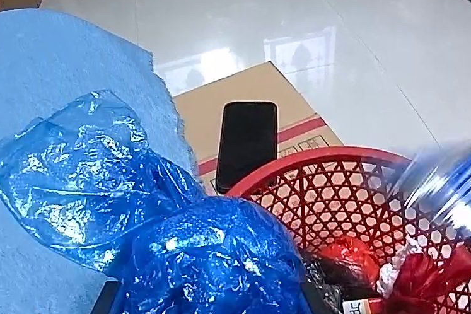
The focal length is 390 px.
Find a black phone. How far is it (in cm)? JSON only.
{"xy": [247, 142], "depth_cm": 48.3}
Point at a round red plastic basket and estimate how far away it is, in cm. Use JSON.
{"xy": [338, 202], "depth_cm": 34.0}
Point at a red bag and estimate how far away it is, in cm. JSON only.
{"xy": [427, 277], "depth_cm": 27.0}
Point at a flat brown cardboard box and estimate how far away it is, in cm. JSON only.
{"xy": [282, 104], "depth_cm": 52.1}
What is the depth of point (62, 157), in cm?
11.7
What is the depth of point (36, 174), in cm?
11.2
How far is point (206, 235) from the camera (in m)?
0.11
